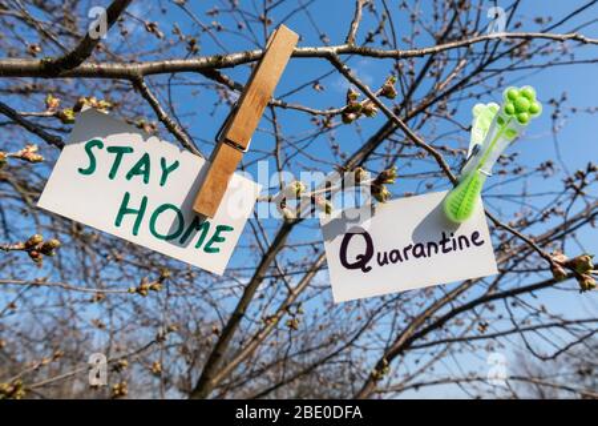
From the viewpoint of this photo, the green plastic clothespin at x=489, y=145 is thirty-two centimetres away.
The longest measurement of the white card at x=145, y=192 is around eight centimetres.
The overall length of the wooden clothespin at x=243, y=120 works out to nine centimetres.
The maximum extent of the green plastic clothespin at x=489, y=145 is roughly seven centimetres.
The distance from the camera to the wooden clothespin at x=243, y=120 is thirty-one centimetres.
